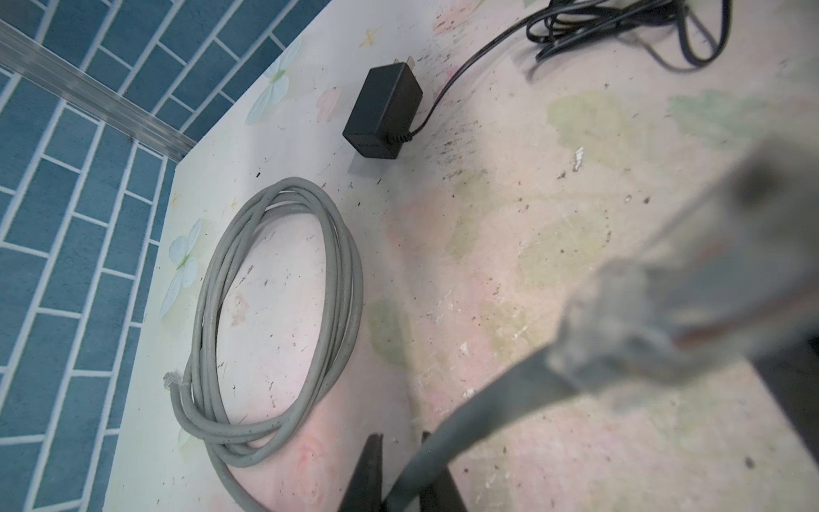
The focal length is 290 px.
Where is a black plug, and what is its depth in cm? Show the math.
Pixel: (388, 102)
Opposite edges: (357, 98), (411, 121)
Size in the image = sqrt((411 - 357)**2 + (121 - 98)**2) = 59 px
Physical size ~ 4.1 cm
Distance from the camera = focal length * physical size / size in the image = 290 * 4.1 / 59 = 20.2 cm
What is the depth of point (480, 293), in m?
0.143
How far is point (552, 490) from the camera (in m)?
0.108
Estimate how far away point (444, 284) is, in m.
0.155
